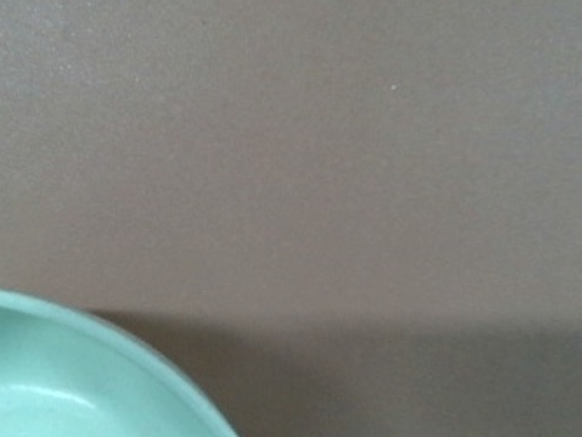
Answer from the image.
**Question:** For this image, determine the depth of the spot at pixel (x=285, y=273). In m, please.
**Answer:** 0.175 meters.

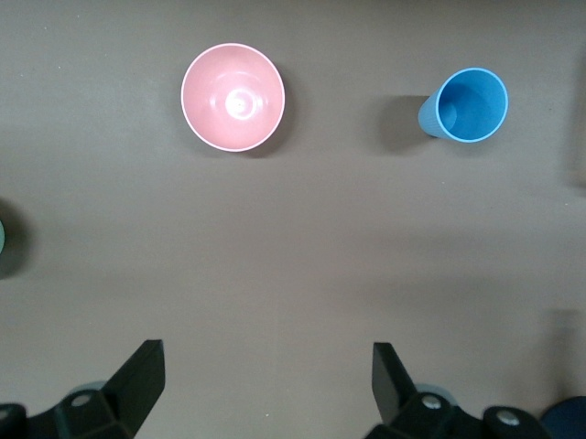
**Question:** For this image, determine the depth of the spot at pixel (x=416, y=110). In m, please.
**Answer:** 0.507 meters.

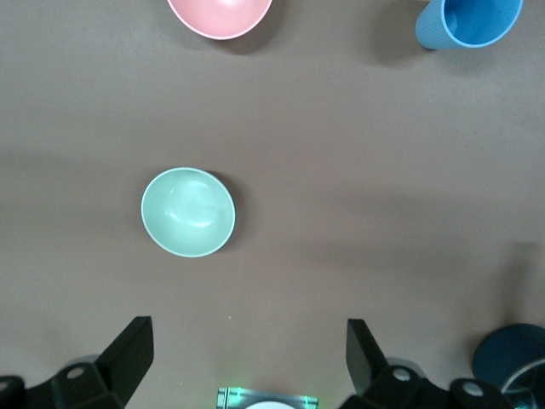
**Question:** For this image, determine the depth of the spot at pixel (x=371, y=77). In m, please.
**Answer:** 0.460 meters.

